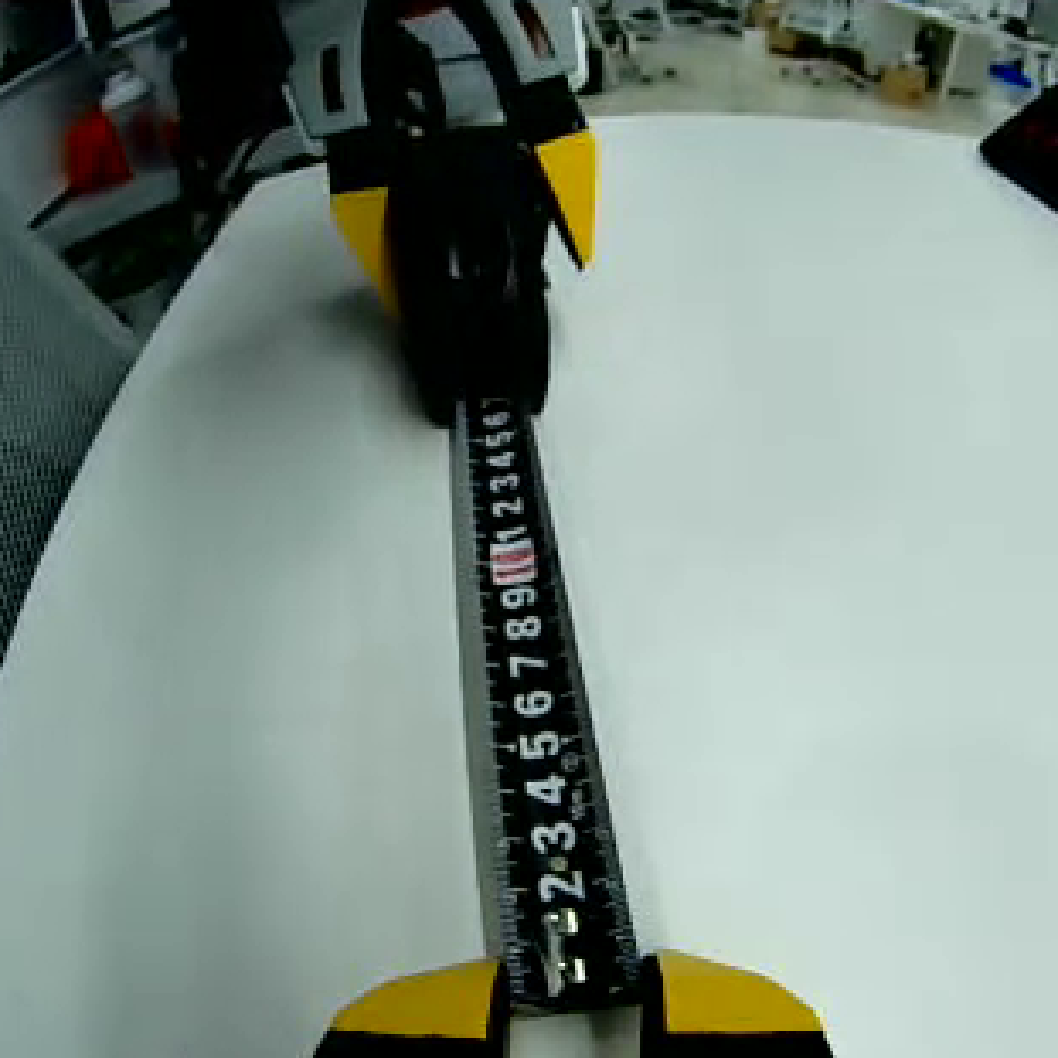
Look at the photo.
- depth reading for the tape measure: 12 centimetres
